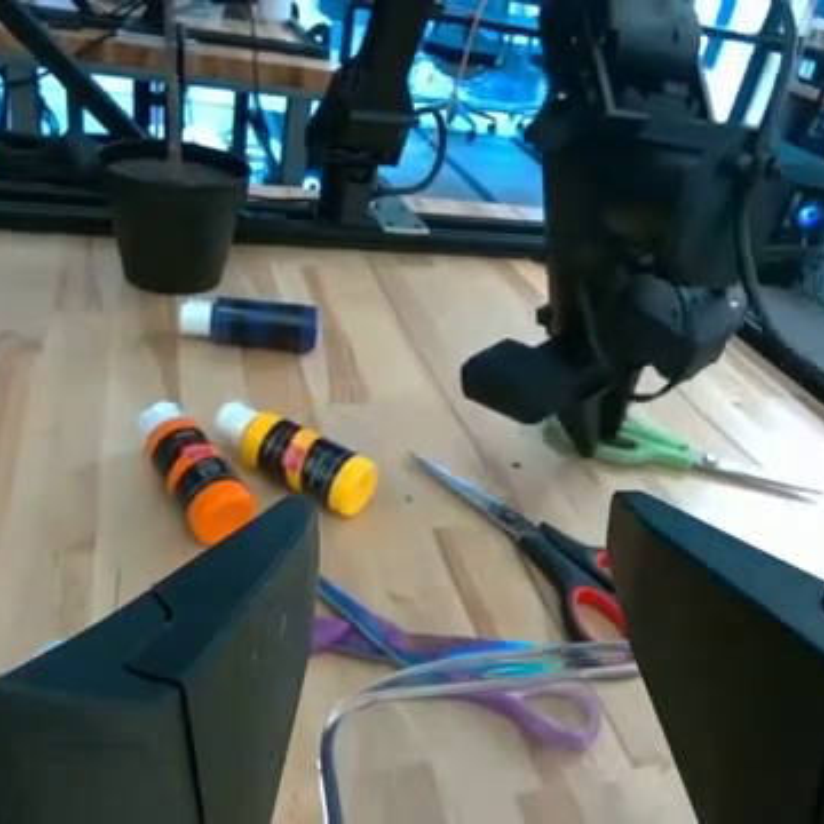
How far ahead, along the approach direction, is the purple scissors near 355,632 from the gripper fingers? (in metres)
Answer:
roughly 0.195 metres
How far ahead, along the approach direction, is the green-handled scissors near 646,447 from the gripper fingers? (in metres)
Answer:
roughly 0.385 metres
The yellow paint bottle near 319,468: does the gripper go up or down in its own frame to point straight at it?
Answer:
down
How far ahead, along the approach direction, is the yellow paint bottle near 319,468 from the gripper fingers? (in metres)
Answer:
roughly 0.277 metres
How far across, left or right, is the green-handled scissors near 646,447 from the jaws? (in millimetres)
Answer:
right 151 millimetres
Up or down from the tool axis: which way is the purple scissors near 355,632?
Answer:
down
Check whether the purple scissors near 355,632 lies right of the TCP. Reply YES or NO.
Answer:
NO
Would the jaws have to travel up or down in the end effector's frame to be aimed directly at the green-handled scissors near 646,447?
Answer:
down
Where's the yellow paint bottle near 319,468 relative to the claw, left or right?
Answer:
left
